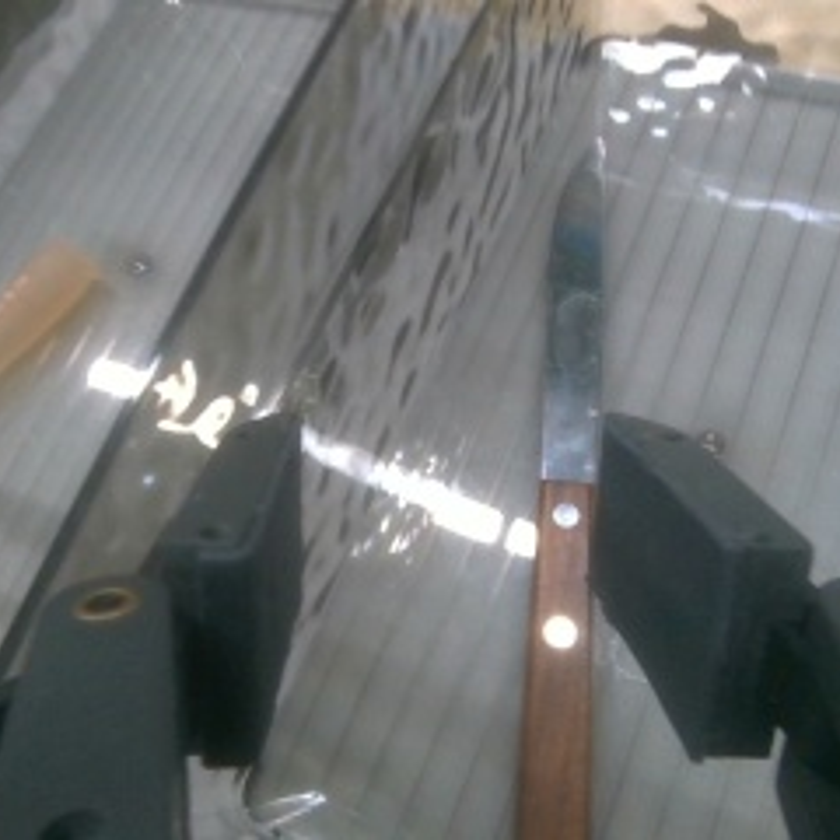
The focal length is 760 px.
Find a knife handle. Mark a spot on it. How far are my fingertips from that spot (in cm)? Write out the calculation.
Where the fingertips would meet: at (440, 464), depth ≈ 11.2 cm
Knife handle: at (554, 782), depth ≈ 16.5 cm
Forward = object depth - fingertip depth = 16.5 - 11.2 = 5.3 cm
Right of the fingertips ≈ 2.9 cm
Down from the fingertips ≈ 7.2 cm
Distance = √(forward² + right² + down²) = √(5.3² + 2.9² + 7.2²) = 9.4 cm
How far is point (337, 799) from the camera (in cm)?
17.8
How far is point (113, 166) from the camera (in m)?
0.268
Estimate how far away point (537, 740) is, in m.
0.169
